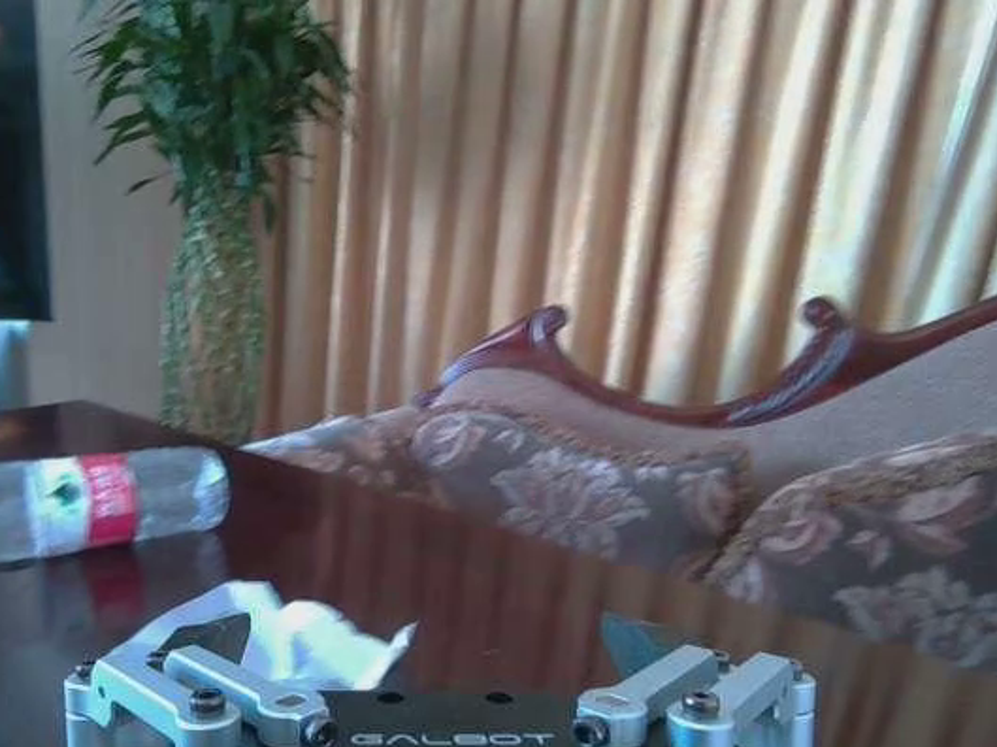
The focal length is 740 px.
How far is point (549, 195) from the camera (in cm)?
226.8
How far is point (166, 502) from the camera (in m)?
0.492
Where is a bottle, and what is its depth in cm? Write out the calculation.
Location: (49, 508)
Endpoints: (40, 458), (50, 558)
Span in pixels = √((50 - 40)² + (558 - 458)²) = 100 px
Real span ≈ 6.2 cm
Distance from the camera = focal length × real span / span in pixels = 740 × 6.2 / 100 = 45.9 cm
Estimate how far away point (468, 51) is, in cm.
230.2
